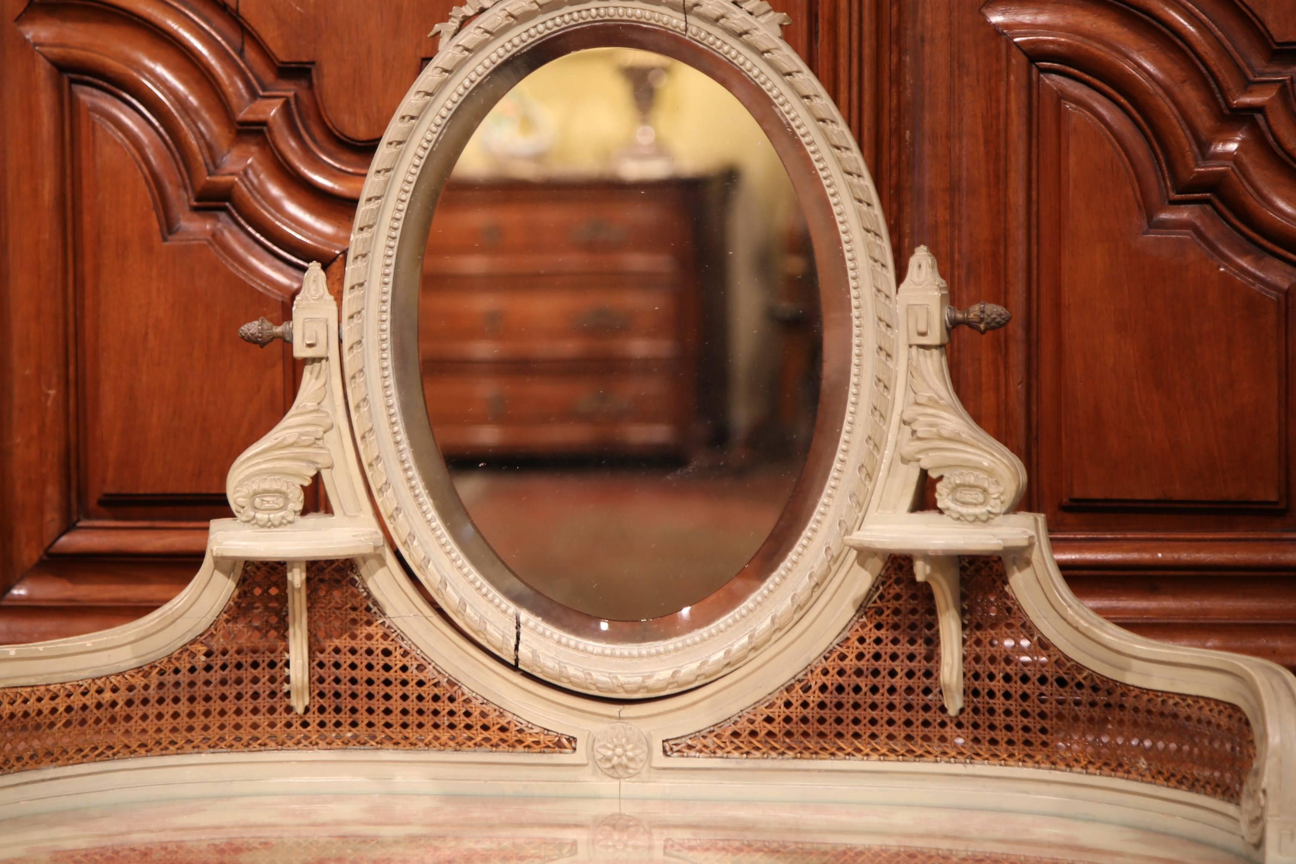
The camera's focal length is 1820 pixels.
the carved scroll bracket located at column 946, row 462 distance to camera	1.34 metres
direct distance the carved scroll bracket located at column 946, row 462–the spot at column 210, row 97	0.78 metres
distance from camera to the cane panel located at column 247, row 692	1.42 metres
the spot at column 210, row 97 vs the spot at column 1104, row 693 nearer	the spot at column 1104, row 693
